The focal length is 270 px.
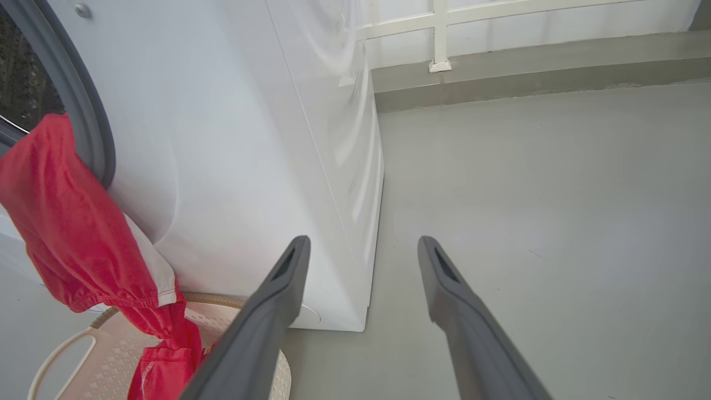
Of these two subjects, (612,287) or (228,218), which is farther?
(612,287)

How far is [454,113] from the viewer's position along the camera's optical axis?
853 mm

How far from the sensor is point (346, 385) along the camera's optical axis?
14.88 inches

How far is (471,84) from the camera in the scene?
0.86 metres

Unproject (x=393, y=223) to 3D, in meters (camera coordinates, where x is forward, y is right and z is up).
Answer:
(0.582, 0.086, -0.052)

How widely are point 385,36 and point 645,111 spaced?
78.6 centimetres

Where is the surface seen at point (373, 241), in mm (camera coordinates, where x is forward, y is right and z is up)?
(504, 38, -79)

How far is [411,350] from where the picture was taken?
0.39 metres

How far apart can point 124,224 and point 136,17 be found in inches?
8.31

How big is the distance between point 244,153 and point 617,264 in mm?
569

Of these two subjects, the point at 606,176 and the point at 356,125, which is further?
the point at 606,176

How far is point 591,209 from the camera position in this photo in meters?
0.51

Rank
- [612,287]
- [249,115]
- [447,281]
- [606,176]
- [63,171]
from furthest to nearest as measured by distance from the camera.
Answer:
[606,176] → [612,287] → [63,171] → [249,115] → [447,281]

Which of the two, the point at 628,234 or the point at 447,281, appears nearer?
the point at 447,281

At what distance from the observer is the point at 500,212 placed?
547 millimetres

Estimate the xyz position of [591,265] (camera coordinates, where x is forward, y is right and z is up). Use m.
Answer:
(0.429, 0.387, -0.109)

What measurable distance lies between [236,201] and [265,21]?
0.14m

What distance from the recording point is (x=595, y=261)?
0.43 metres

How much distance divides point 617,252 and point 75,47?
2.313ft

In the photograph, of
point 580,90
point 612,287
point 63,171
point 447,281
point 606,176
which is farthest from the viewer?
point 580,90

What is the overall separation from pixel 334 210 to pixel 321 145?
7.1cm

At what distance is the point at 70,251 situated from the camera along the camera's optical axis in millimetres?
255

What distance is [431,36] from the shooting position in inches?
36.33
